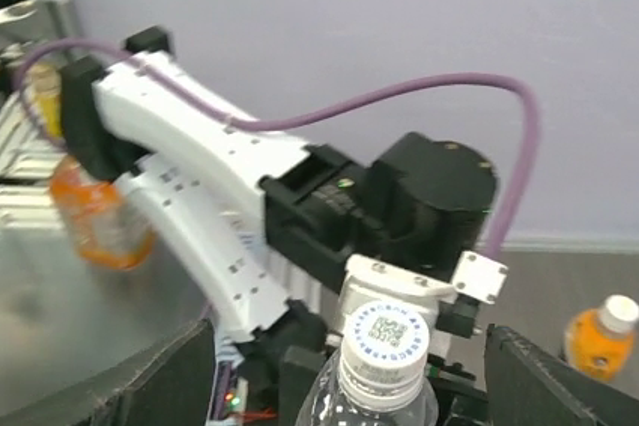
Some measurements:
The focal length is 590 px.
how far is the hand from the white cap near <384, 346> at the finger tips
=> about 4.5 cm
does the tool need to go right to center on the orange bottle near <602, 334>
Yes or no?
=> yes
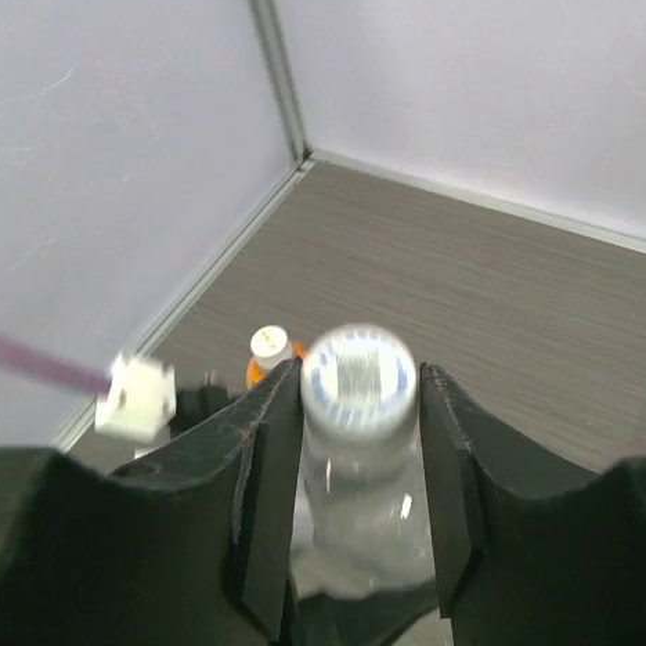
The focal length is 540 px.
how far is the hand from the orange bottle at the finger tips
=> about 27.6 cm
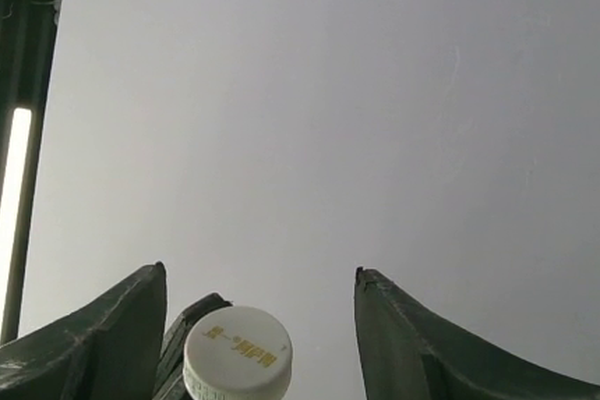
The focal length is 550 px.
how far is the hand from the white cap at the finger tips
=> about 3.1 cm
